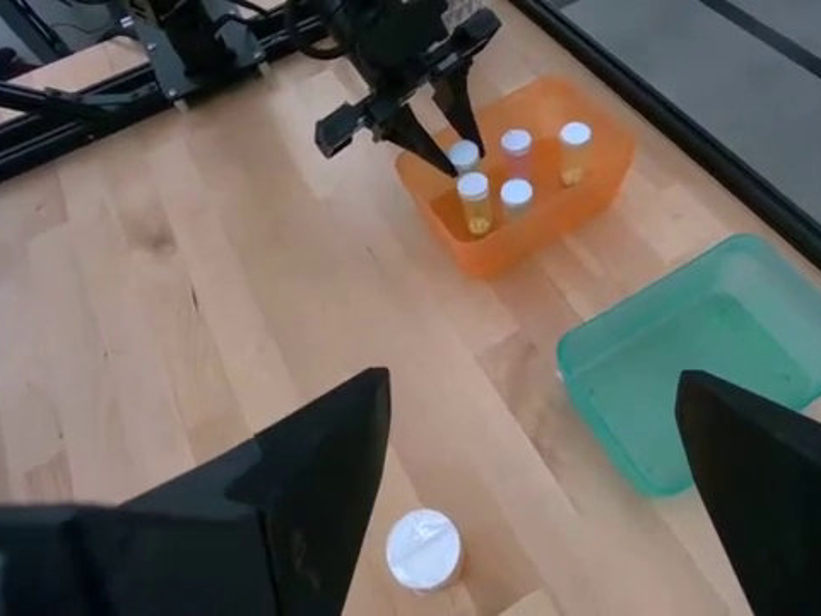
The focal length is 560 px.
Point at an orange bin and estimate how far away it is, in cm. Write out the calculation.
Position in the image: (539, 108)
Edge pixels: (486, 107), (562, 233)
Size in the image = sqrt((562 - 486)**2 + (233 - 107)**2) = 147 px
Physical size ~ 14.2 cm
Distance from the camera = focal length * physical size / size in the image = 560 * 14.2 / 147 = 54.1 cm
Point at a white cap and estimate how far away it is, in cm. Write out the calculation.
Position in the image: (425, 539)
Edge pixels: (387, 550), (460, 550)
Size in the image = 460 - 387 = 73 px
Physical size ~ 4.5 cm
Distance from the camera = focal length * physical size / size in the image = 560 * 4.5 / 73 = 34.5 cm
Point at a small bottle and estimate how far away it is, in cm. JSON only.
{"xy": [577, 130], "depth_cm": 50.5}
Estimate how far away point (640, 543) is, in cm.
38.7
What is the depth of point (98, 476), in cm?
45.2
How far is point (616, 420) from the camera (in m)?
0.431
